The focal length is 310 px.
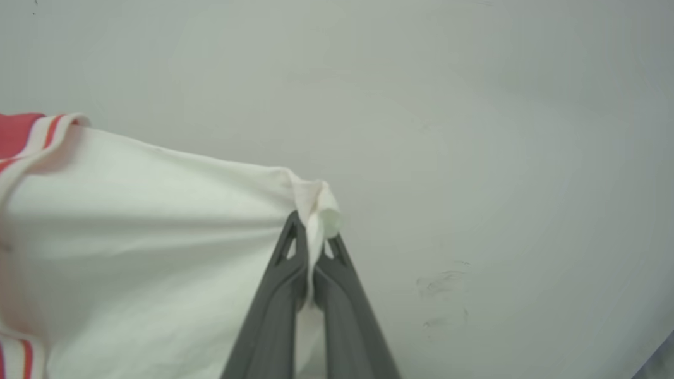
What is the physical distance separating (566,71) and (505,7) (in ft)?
0.429

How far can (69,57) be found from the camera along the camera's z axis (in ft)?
1.251

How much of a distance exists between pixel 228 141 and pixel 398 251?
1.092 feet

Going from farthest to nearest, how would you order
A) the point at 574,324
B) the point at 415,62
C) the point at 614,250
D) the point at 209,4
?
the point at 574,324 → the point at 614,250 → the point at 415,62 → the point at 209,4

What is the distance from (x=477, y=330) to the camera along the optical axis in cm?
62.3

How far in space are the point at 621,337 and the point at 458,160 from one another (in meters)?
0.587

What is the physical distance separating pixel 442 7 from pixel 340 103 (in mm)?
173

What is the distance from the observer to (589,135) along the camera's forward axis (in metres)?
0.490

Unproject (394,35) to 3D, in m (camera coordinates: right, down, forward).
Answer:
(0.074, -0.200, 0.415)

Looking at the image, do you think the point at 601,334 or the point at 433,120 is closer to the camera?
the point at 433,120

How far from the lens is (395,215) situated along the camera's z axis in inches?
20.18

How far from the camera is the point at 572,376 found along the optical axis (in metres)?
0.704

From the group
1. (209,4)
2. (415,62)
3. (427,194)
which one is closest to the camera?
(209,4)

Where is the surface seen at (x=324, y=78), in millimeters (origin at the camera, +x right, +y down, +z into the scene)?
(-17, -152, 426)

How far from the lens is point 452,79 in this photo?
0.442m

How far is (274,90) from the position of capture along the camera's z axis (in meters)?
0.425

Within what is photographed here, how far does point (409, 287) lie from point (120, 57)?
0.580 m

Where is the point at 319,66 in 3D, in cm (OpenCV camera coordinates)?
(-2.4, -16.5, 42.0)

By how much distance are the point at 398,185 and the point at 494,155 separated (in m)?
0.150

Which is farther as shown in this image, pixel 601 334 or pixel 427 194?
pixel 601 334

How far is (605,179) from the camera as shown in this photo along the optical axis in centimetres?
52.0

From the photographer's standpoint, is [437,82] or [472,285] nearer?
[437,82]

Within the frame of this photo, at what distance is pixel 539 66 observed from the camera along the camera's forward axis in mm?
446
